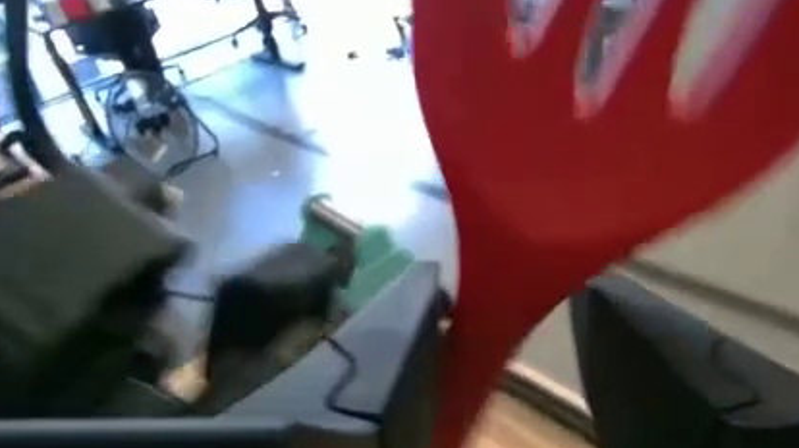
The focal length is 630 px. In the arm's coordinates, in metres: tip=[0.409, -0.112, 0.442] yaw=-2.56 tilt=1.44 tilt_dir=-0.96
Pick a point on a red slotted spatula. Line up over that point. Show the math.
Red slotted spatula: pixel (583, 168)
Where the gripper would land: (519, 290)
Gap right in the picture ≈ 0.014 m
Gap up in the picture ≈ -0.012 m, ignoring height (the point only appears above the landing spot because of the viewpoint)
Picture right, in the arm's axes = (cos(yaw), sin(yaw)) = (cos(-2.56), sin(-2.56)) = (-0.836, -0.549)
Picture up, in the arm's axes = (-sin(yaw), cos(yaw)) = (0.549, -0.836)
Move = gap right * picture right + gap up * picture up = 0.014 * (-0.836, -0.549) + (-0.012) * (0.549, -0.836) = (-0.018, 0.002) m
Target = tip + move = (0.409, -0.112) + (-0.018, 0.002) = (0.391, -0.110) m
Length of the move = sqrt((-0.018)^2 + 0.002^2) = 0.018 m
Lined up before the move (within 0.02 m)? 0.018 < 0.02, so yes
